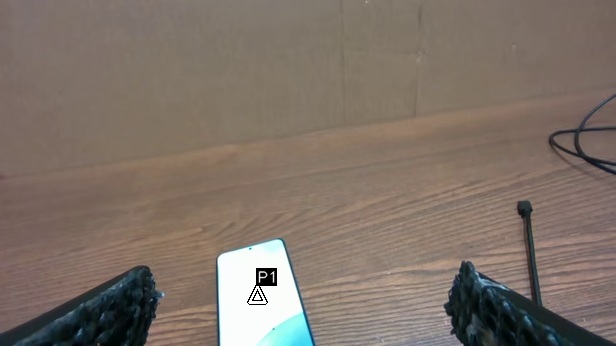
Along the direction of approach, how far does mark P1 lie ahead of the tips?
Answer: Estimated 13.8 cm.
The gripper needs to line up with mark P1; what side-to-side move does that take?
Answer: 4.7 cm left or so.
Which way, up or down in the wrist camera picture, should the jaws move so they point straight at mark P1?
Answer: The gripper should go down.
